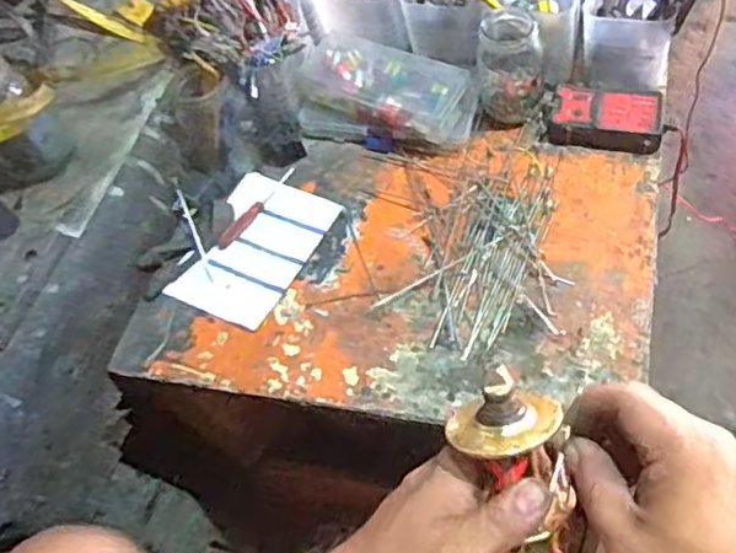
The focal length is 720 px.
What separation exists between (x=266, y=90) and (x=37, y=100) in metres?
0.183

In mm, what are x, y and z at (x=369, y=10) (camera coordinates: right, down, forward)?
(4, -269, 711)

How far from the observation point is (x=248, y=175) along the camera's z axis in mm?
715

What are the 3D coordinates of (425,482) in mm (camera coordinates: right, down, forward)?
(35, 113, 410)

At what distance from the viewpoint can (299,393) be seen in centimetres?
60.1

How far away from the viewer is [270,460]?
0.885 m

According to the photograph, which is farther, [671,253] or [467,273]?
[671,253]

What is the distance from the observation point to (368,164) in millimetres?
703

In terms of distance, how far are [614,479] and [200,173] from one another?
0.496 m

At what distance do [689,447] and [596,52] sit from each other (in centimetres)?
44.3

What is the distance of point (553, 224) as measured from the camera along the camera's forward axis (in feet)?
2.042

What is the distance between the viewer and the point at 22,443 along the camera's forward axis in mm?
584

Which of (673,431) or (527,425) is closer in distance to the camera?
(673,431)

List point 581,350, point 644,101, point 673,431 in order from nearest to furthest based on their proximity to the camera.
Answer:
point 673,431, point 581,350, point 644,101

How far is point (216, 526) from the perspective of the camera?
34.47 inches

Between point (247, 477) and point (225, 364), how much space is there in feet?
0.963

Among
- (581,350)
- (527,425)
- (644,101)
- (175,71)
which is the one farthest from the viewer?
(175,71)

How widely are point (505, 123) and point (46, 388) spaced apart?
17.54 inches

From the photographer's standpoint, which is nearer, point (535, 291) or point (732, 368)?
point (535, 291)

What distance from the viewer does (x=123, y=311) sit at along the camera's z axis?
67.1 centimetres

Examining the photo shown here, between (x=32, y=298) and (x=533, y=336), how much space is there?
389mm

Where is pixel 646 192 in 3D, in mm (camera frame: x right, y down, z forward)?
(255, -76, 616)

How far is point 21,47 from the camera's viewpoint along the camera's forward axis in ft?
2.416
